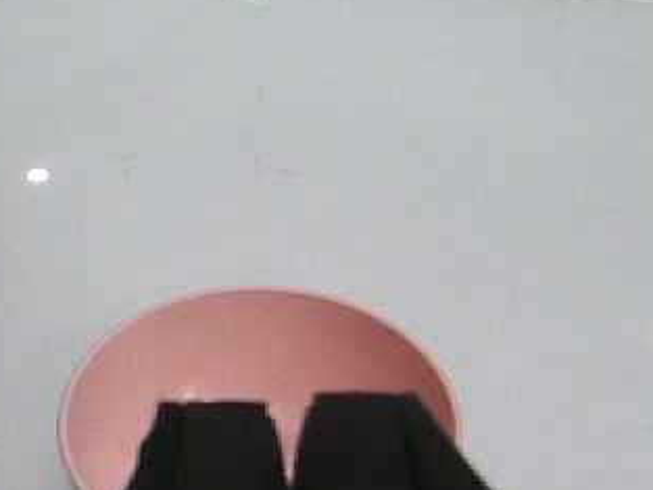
> Let me check the distance from the spot at (x=424, y=374) to the spot at (x=351, y=486). (in mm)
288 mm
> Which is at less depth: the spot at (x=624, y=336) or the spot at (x=122, y=359)?
the spot at (x=122, y=359)
> Where along the depth axis is the spot at (x=422, y=232), counting from the camera in mm?
547 mm
> Estimate how far from the lens the spot at (x=238, y=349) is. (in mm)
402 mm
> Estimate the real-world distance between the spot at (x=272, y=26) and the spot at (x=624, y=336). (in mm)
392 mm
> Distance from the spot at (x=422, y=232) to the spot at (x=122, y=359) in mm?
217 mm
